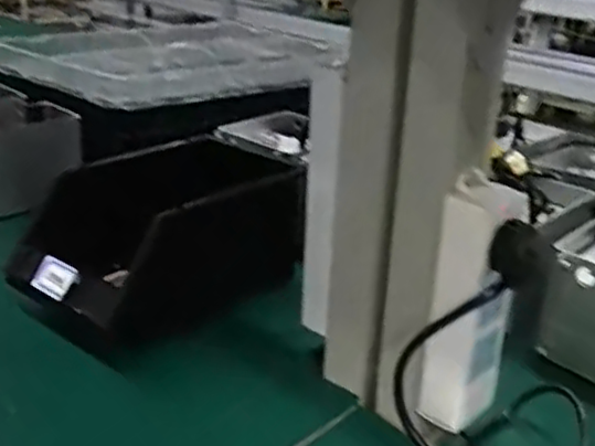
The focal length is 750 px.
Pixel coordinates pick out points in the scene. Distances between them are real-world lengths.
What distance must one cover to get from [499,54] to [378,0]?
0.280ft

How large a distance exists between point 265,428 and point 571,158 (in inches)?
20.94

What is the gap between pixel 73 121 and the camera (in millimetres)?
929

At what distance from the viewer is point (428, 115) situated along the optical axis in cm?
47.2

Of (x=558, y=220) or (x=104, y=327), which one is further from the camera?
(x=558, y=220)

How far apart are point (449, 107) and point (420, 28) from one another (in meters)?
0.05

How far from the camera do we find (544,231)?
644 mm

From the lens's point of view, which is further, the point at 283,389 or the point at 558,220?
the point at 558,220

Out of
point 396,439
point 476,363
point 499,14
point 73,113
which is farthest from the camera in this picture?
point 73,113

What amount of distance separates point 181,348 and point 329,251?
0.516ft

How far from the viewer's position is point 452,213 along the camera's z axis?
0.47 m

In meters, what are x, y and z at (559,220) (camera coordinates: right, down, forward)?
(0.235, -0.002, 0.665)

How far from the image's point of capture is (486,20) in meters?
0.45

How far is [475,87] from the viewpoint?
462 mm

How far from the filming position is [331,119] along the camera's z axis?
53.1 centimetres

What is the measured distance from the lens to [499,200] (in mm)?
474

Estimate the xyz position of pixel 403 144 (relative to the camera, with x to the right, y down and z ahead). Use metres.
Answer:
(0.069, -0.052, 0.488)

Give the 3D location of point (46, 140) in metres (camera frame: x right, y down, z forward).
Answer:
(-0.307, -0.101, 0.929)

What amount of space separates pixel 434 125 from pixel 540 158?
0.44 meters

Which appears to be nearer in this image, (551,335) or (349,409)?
(349,409)

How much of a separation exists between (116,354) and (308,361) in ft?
0.51

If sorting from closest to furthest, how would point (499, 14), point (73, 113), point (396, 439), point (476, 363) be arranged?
point (499, 14), point (476, 363), point (396, 439), point (73, 113)

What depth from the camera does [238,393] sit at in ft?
1.89
